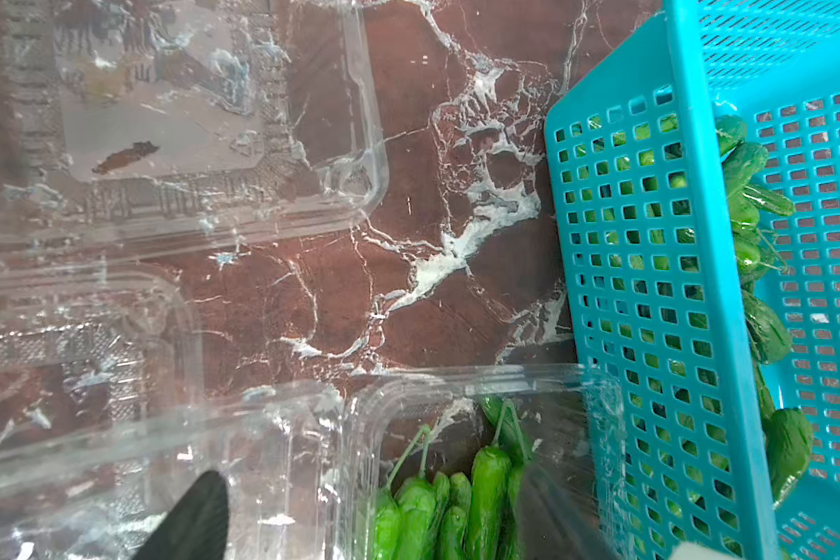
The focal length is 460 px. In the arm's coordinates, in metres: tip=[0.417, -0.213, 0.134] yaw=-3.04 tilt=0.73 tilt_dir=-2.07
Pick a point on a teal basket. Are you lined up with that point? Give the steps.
Teal basket: pixel (801, 34)
Going straight down, the gripper lands at: (248, 380)
Error right in the image ≈ 0.294 m
Error up in the image ≈ 0.171 m
Image right, in the arm's axes = (cos(yaw), sin(yaw)) = (cos(-3.04), sin(-3.04)) = (-0.995, -0.101)
Image up, in the arm's axes = (-sin(yaw), cos(yaw)) = (0.101, -0.995)
Move = error right × image right + error up × image up = 0.294 × (-0.995, -0.101) + 0.171 × (0.101, -0.995) = (-0.275, -0.200) m
Goal = tip + move = (0.417, -0.213) + (-0.275, -0.200) = (0.142, -0.413) m
Distance to move = √((-0.275)² + (-0.200)²) = 0.340 m
Lined up (within 0.02 m)? 0.340 ≥ 0.02, so no
